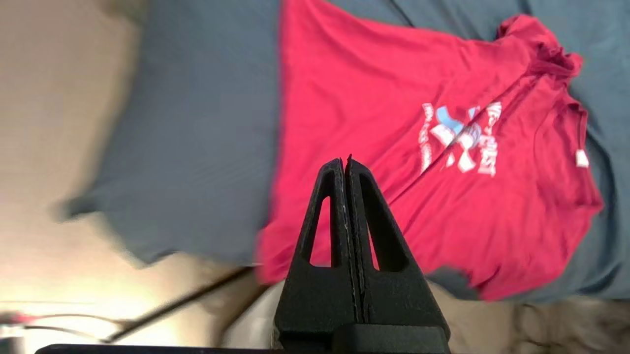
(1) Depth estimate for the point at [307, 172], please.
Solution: Approximately 384 millimetres.
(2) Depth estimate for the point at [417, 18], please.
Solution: Approximately 498 millimetres.
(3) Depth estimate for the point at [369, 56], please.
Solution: Approximately 442 millimetres.
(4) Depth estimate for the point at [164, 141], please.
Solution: Approximately 346 millimetres.
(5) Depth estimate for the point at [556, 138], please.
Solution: Approximately 544 millimetres.
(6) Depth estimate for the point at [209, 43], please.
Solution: Approximately 374 millimetres.
